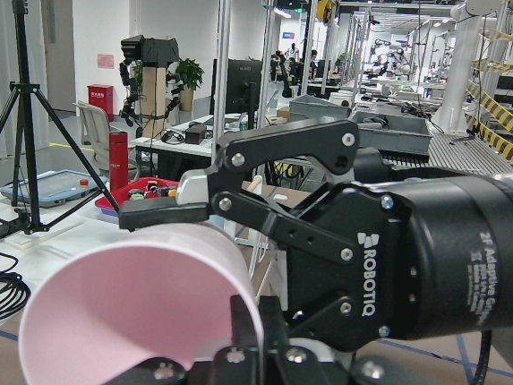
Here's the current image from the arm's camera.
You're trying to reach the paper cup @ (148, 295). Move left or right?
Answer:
Left
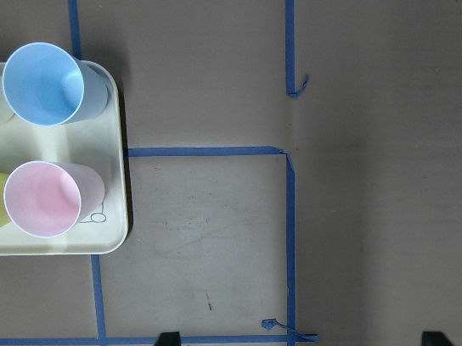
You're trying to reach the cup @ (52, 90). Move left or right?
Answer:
Left
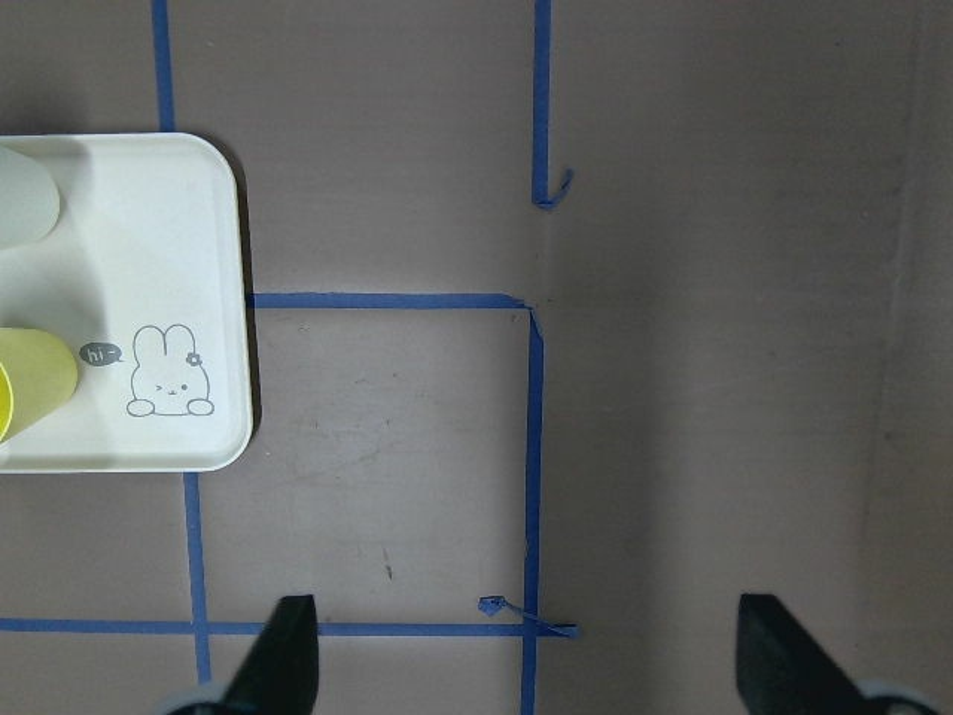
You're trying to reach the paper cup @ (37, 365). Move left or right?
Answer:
Left
